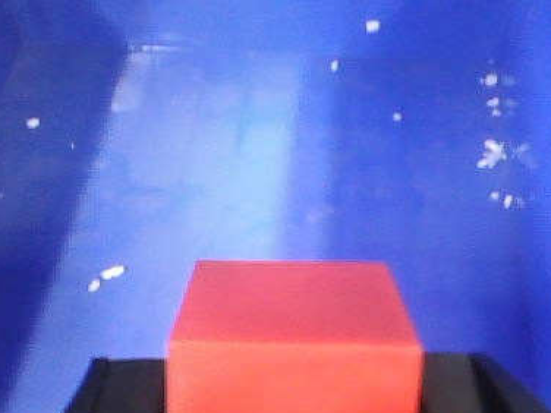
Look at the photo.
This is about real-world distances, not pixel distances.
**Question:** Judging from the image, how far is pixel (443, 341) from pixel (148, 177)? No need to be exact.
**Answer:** 18 centimetres

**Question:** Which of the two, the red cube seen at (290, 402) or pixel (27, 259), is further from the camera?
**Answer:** Pixel (27, 259)

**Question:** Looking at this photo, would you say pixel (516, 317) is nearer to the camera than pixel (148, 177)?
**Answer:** Yes

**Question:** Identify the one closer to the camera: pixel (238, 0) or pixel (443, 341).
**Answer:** Pixel (443, 341)

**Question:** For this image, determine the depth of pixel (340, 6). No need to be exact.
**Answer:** 44 centimetres

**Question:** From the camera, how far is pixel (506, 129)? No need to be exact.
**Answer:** 42 centimetres

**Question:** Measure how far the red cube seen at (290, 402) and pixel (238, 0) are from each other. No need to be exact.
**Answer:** 37 centimetres

